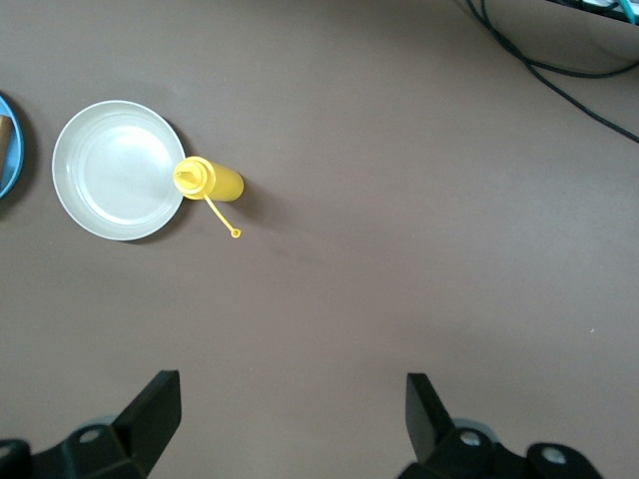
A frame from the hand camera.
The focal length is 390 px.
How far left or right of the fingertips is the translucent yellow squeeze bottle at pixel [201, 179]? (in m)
left by 0.118 m
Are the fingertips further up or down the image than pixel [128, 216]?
down
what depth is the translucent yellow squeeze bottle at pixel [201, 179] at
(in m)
0.420 m
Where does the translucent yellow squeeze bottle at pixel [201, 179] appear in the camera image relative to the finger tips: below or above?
above
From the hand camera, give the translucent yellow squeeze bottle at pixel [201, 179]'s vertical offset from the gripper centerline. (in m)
up by 0.097 m
